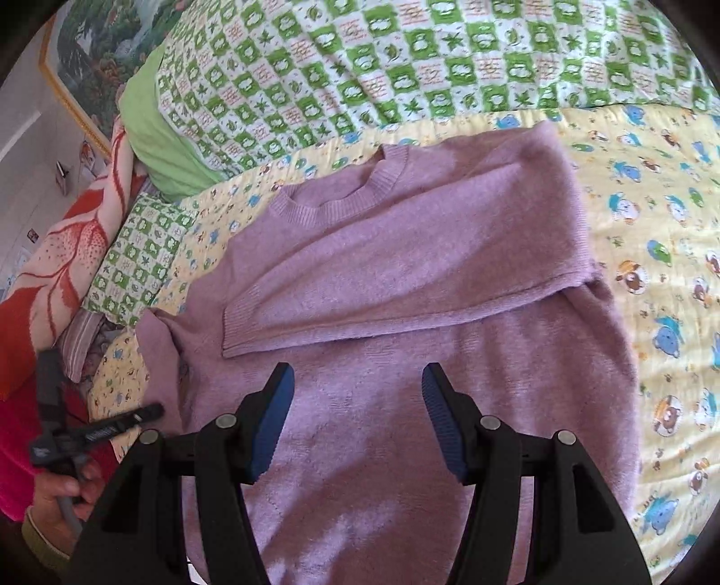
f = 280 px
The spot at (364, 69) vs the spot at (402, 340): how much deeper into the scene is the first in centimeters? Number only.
5.7

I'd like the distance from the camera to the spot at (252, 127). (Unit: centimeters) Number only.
40.4

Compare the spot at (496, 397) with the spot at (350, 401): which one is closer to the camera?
spot at (496, 397)

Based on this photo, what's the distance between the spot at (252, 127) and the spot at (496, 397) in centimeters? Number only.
52.6

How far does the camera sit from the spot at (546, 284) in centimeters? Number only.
16.3

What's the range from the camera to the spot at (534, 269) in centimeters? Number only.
17.1

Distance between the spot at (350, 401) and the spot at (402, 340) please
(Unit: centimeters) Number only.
6.6

